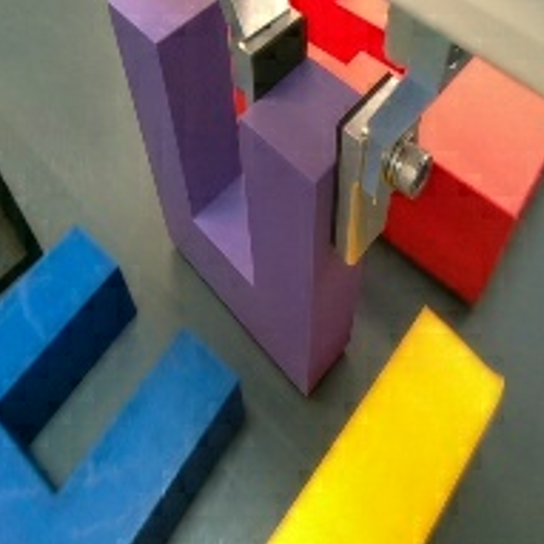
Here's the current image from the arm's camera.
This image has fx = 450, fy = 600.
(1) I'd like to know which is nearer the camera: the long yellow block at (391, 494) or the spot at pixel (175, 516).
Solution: The long yellow block at (391, 494).
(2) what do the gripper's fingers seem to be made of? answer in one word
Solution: metal
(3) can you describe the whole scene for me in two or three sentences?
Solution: a metal gripper is positioned around one arm of a purple u-shaped block standing on a grey surface. around it are other brightly coloured blocks: blue at the lower left, yellow at the lower right and red behind. part of a dark object also shows at the left edge.
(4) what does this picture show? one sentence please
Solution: a robot gripper has its metal fingers on either side of one arm of a purple u-shaped block, with blue, yellow and red blocks nearby on a grey surface.
